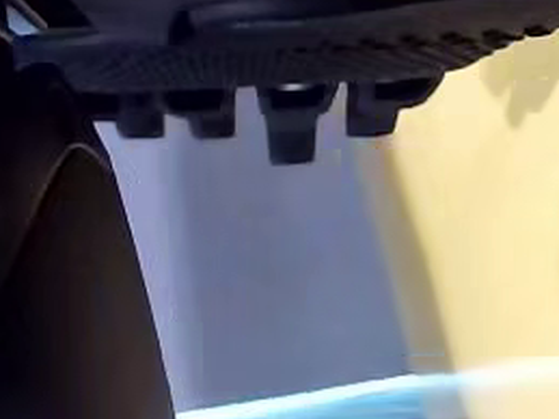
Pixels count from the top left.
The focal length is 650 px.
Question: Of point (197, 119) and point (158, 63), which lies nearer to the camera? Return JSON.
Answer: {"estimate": "point (158, 63)"}

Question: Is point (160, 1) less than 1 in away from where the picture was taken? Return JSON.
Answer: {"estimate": false}

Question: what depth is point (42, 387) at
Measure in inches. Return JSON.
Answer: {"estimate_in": 2.3}

